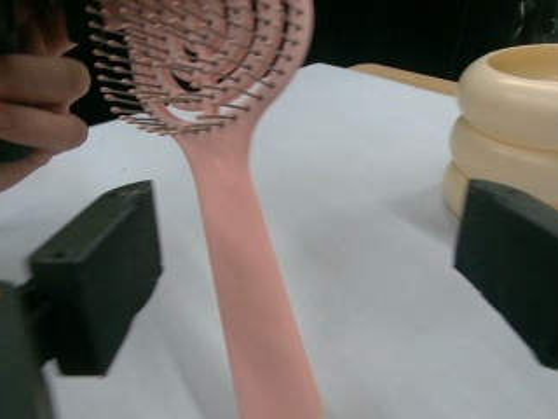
The handle at <250, 262> appears at a camera distance of 0.14 m.
The distance from the camera to the cup at <553, 131> is 0.19 m.
The spot at pixel <34, 329> sits 0.06 m from the camera.
